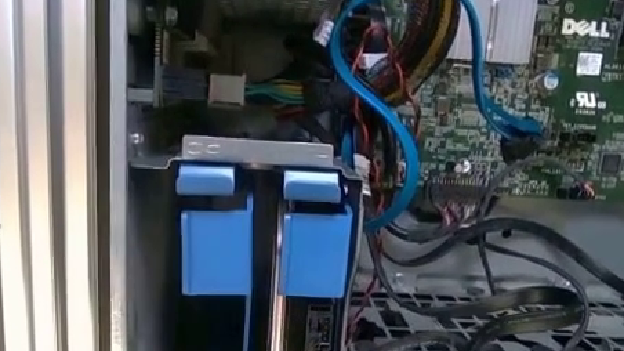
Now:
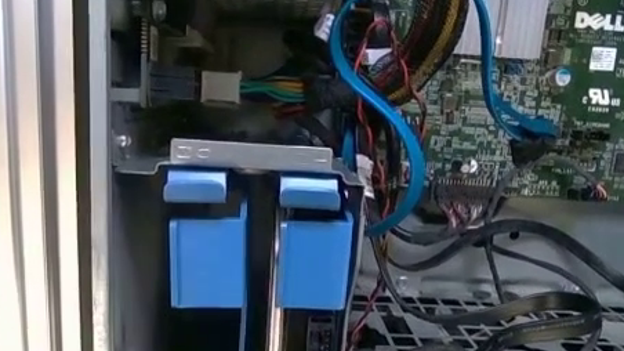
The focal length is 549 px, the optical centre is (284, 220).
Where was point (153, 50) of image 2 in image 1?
[166, 53]
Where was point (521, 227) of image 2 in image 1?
[512, 225]
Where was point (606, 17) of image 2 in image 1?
[592, 23]
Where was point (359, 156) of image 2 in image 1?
[357, 156]
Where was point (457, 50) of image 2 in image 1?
[450, 55]
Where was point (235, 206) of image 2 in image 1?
[241, 199]
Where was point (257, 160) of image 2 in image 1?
[263, 156]
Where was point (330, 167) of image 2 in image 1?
[331, 163]
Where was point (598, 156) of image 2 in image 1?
[586, 157]
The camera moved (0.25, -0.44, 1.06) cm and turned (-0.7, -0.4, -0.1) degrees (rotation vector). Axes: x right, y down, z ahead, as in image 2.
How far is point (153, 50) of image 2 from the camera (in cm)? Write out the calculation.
Same point in image 1: (166, 53)
Lens distortion: small
With the camera's turn undone = (166, 53) rotated by (0.7, 0.4, 0.1) degrees = (170, 46)
Shift in x = 170 - 153 = 17 px
Pixels from centre = 170 - 284 = -114 px
Depth = (focal length * move right - pixels from centre * move ahead) / shift = (549 * 0.25 - (-114) * 1.06) / 17 = (137.25 - (-120.84)) / 17 = 258.09 / 17 = 15.2 cm
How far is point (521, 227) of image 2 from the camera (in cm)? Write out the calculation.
Same point in image 1: (512, 225)
Lens distortion: small
With the camera's turn undone = (512, 225) rotated by (0.7, 0.4, 0.1) degrees = (516, 219)
Shift in y = 219 - 227 = -8 px, too small to triangulate
Estimated depth ~ 30.6 cm
